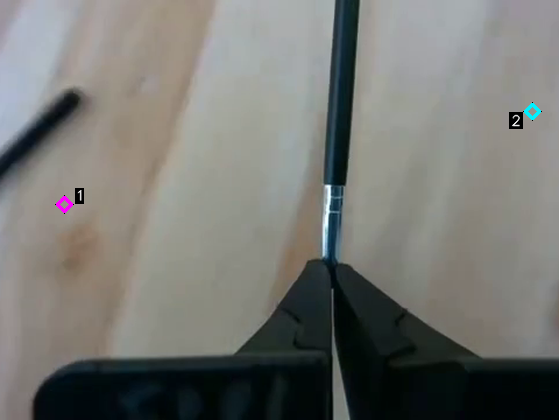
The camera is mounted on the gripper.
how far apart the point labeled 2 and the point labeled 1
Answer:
About 15.5cm
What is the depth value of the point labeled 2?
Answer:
About 12.2cm
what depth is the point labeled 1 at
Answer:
About 12.0cm
